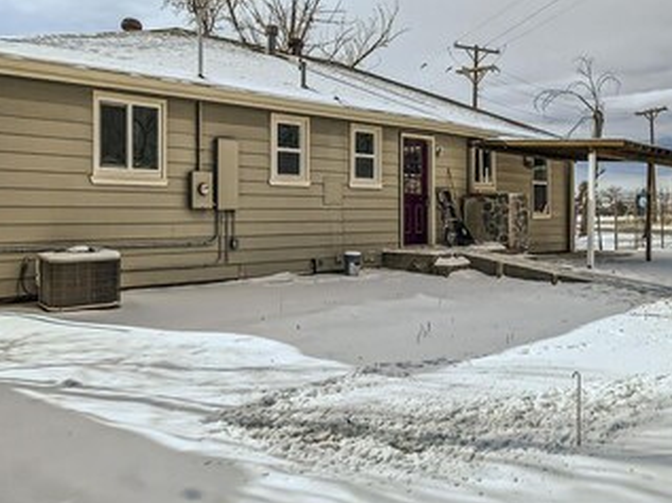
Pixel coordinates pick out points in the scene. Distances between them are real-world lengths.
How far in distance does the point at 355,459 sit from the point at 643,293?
702 centimetres

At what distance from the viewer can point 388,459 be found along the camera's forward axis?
10.5 feet

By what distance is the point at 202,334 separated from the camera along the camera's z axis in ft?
21.4

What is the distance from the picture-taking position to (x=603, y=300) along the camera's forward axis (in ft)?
27.0

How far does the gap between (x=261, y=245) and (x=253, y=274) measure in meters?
0.51

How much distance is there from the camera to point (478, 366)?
5.00 m

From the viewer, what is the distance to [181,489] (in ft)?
9.75

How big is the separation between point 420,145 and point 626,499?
427 inches

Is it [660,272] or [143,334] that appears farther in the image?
[660,272]

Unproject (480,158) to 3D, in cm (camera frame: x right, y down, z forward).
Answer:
(335, -217, 1409)

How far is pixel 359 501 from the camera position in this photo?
275 cm

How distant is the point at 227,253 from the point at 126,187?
6.08ft

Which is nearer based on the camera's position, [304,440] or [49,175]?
[304,440]

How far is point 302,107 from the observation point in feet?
35.0

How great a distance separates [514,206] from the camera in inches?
526

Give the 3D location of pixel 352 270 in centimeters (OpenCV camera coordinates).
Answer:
(34, 31, 1106)

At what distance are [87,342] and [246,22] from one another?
75.0 ft

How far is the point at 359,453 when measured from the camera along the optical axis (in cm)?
332

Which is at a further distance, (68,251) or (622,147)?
(622,147)

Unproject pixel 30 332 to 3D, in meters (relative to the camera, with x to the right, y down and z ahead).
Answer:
(-3.02, 0.79, 6.88)

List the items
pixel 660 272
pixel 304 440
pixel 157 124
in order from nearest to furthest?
pixel 304 440
pixel 157 124
pixel 660 272

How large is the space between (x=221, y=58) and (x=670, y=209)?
28.6m

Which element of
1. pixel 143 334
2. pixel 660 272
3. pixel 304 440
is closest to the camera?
pixel 304 440
